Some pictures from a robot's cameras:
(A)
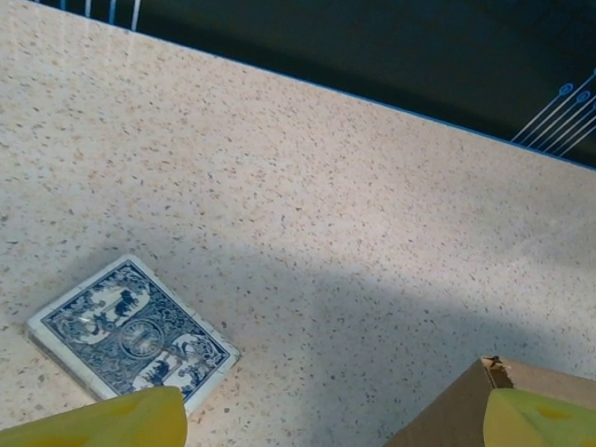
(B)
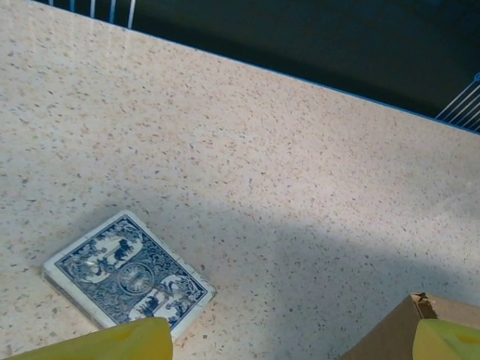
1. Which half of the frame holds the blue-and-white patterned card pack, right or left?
left
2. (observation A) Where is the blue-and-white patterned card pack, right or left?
left
